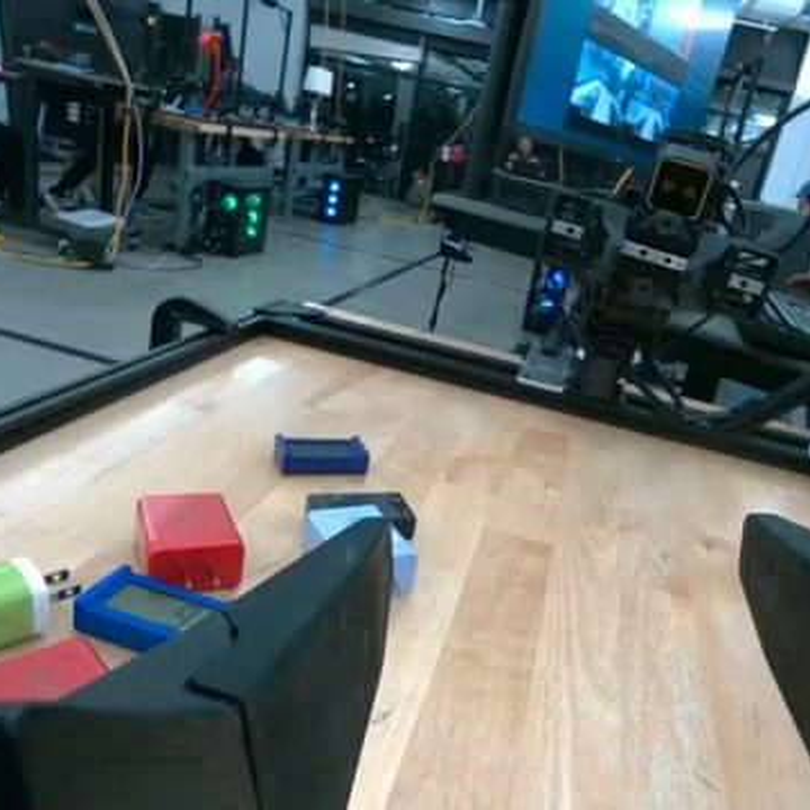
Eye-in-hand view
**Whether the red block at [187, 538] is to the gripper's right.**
no

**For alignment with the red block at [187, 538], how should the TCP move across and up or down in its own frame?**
It's 6.6in left and 5.1in down.

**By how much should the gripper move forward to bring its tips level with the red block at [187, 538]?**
Something like 8.9in.

